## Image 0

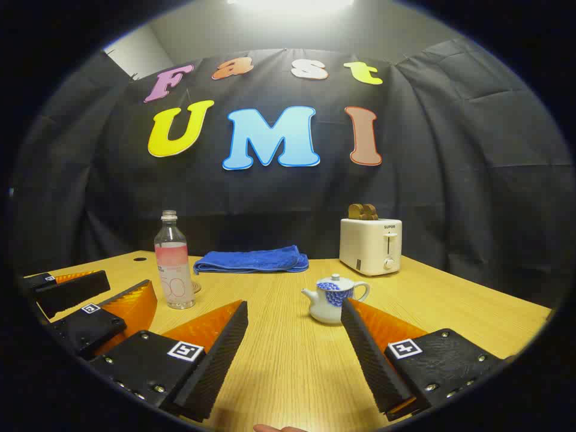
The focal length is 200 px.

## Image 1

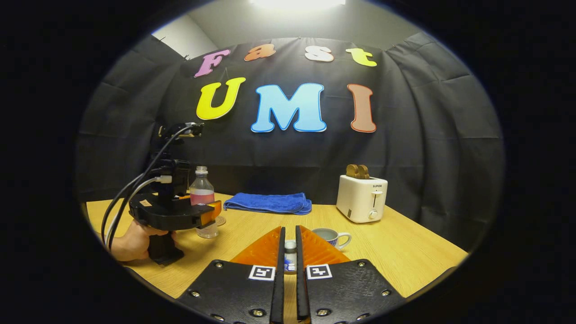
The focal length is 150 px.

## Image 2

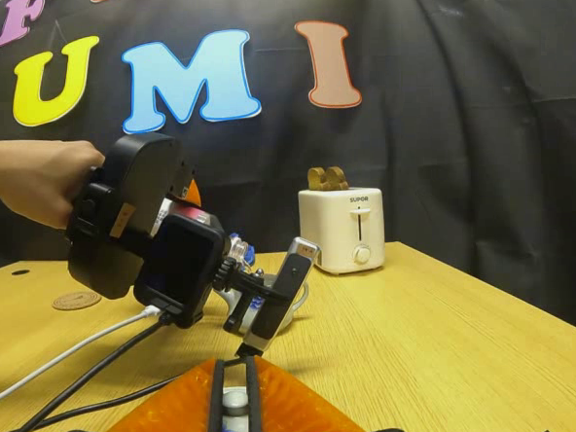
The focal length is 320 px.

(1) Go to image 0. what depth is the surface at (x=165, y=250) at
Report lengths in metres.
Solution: 0.269 m
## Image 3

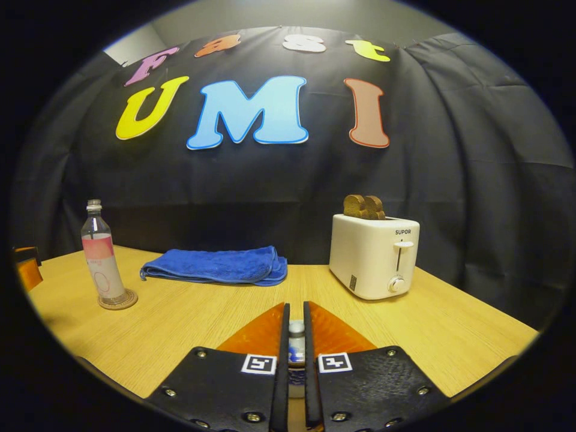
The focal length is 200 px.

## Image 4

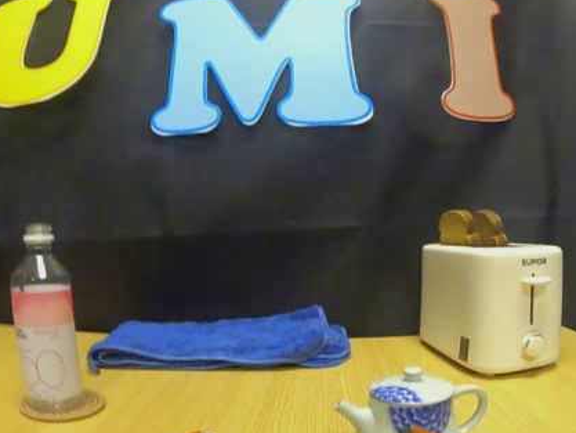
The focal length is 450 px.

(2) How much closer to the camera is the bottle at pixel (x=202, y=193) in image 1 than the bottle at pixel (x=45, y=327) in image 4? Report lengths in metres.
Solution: 0.087 m
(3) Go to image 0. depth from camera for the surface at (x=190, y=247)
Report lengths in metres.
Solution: 0.672 m
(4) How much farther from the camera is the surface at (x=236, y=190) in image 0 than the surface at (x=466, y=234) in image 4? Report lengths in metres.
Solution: 0.134 m
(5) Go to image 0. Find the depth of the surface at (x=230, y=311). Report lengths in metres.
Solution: 0.123 m
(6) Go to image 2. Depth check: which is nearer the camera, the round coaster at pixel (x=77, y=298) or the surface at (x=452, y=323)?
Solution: The surface at (x=452, y=323)
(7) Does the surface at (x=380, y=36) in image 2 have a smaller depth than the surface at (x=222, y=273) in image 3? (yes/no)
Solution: No
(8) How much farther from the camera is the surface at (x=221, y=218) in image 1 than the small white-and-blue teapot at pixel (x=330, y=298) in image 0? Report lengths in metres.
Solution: 0.166 m
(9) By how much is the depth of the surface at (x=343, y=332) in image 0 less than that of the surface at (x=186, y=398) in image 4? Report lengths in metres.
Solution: 0.198 m
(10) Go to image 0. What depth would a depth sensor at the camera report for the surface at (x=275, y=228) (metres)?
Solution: 0.671 m
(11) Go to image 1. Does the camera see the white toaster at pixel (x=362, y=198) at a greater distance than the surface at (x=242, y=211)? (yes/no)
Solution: No
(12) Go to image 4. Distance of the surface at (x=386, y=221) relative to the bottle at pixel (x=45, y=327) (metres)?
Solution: 0.508 m
